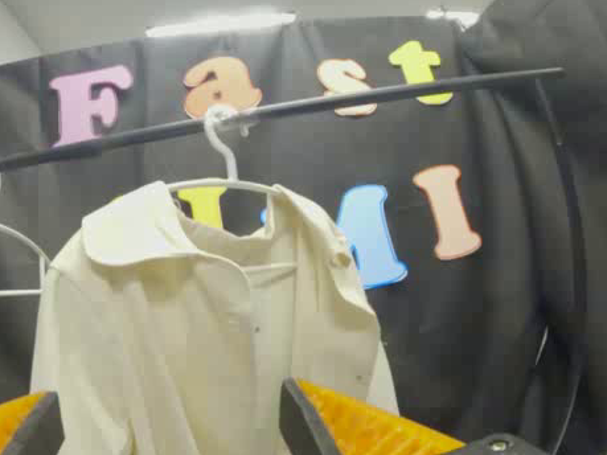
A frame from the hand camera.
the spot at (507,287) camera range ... 108.1 cm
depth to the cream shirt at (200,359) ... 35.3 cm
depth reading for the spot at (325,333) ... 47.2 cm
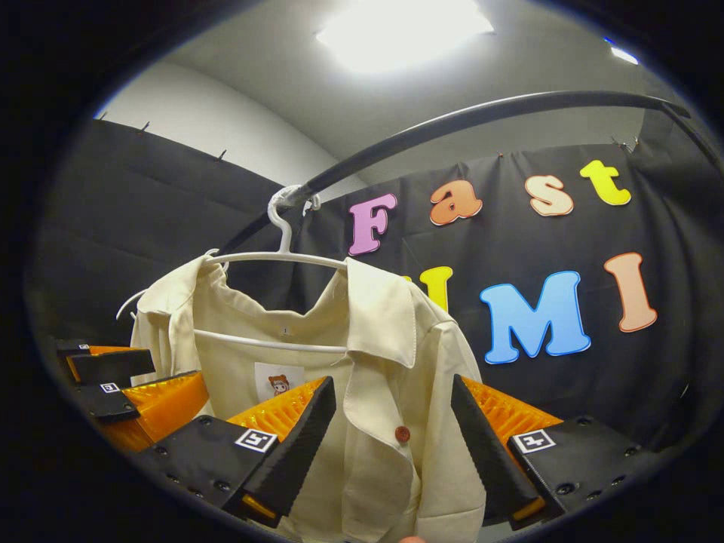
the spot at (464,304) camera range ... 73.6 cm
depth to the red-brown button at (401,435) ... 12.9 cm
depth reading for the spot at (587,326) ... 46.1 cm
